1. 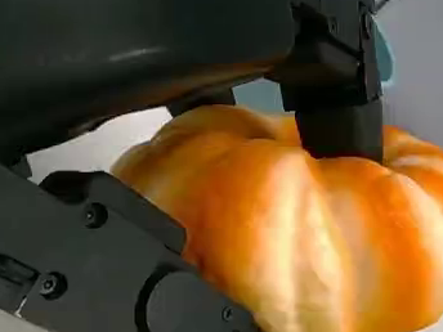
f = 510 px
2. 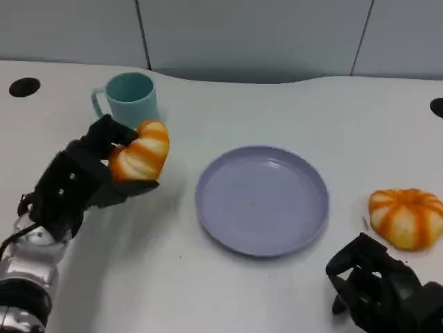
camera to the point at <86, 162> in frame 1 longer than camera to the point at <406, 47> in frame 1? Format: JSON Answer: {"answer": false}
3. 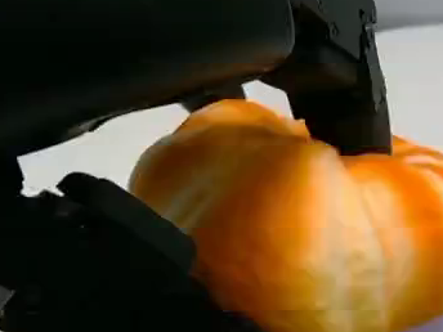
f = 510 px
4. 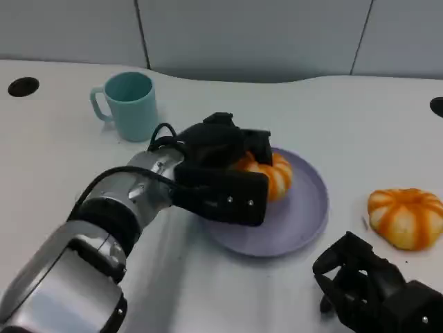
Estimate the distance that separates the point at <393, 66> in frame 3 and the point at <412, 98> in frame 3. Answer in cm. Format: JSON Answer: {"answer_cm": 4.5}
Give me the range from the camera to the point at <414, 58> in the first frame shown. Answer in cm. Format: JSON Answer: {"answer_cm": 36.5}
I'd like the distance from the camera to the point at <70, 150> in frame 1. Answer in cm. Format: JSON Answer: {"answer_cm": 24.8}
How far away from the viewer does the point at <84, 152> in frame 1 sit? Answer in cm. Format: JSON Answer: {"answer_cm": 25.1}
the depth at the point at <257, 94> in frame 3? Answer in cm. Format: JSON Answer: {"answer_cm": 35.3}
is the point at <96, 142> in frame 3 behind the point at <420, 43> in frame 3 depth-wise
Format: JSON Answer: {"answer": false}
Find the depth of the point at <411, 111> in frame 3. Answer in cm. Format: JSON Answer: {"answer_cm": 31.4}
